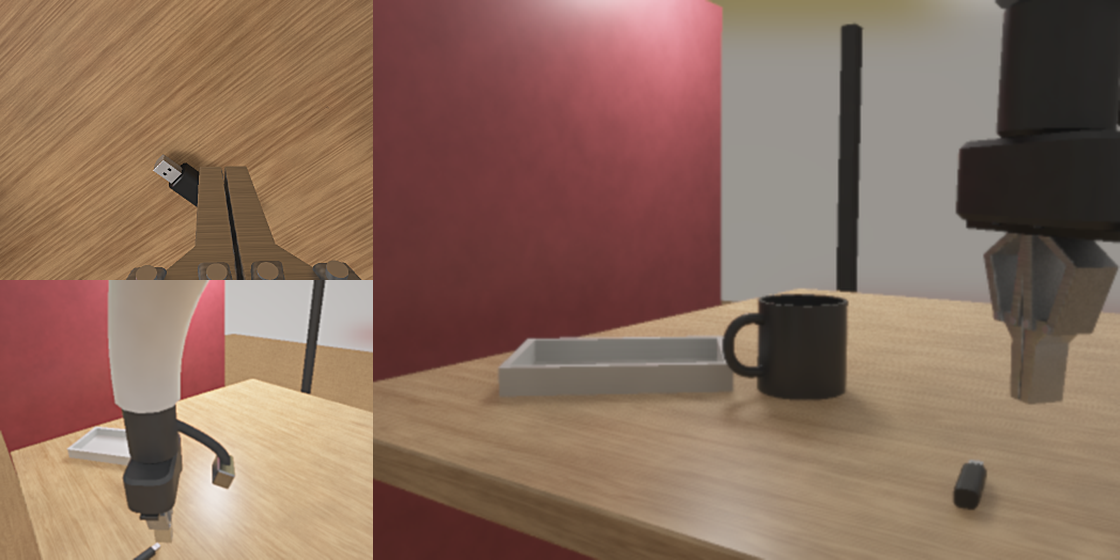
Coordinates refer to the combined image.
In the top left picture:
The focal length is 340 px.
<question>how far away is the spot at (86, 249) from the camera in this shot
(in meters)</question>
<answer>Roughly 0.214 m from the viewpoint.</answer>
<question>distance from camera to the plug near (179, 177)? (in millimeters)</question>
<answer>The depth is 173 mm.</answer>
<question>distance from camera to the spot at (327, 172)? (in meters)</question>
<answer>Roughly 0.183 m.</answer>
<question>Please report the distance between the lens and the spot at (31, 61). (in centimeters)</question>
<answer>Maybe 15.7 cm.</answer>
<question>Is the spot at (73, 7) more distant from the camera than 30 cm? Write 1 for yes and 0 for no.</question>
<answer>0</answer>
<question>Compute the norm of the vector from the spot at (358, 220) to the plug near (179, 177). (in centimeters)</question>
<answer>10.8 cm or so.</answer>
